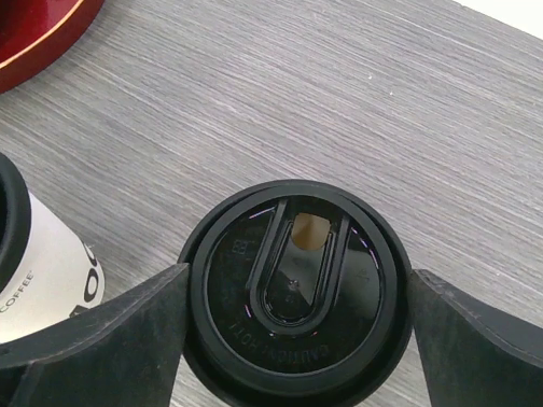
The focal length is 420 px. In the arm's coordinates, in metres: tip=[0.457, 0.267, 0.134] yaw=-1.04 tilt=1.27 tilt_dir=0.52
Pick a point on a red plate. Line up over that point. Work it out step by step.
Red plate: pixel (43, 10)
Spot straight below the gripper: (297, 280)
Gap right in the picture ~ -0.204 m
Gap up in the picture ~ 0.247 m
Picture right, in the arm's axes = (cos(yaw), sin(yaw)) = (cos(-1.04), sin(-1.04)) = (0.506, -0.862)
Picture up, in the arm's axes = (-sin(yaw), cos(yaw)) = (0.862, 0.506)
Move = gap right * picture right + gap up * picture up = -0.204 * (0.506, -0.862) + 0.247 * (0.862, 0.506) = (0.110, 0.301) m
Goal = tip + move = (0.457, 0.267) + (0.110, 0.301) = (0.567, 0.568) m
Distance to move = sqrt(0.110**2 + 0.301**2) = 0.320 m
Lined up to begin with (within 0.02 m)? 0.320 >= 0.02, so no
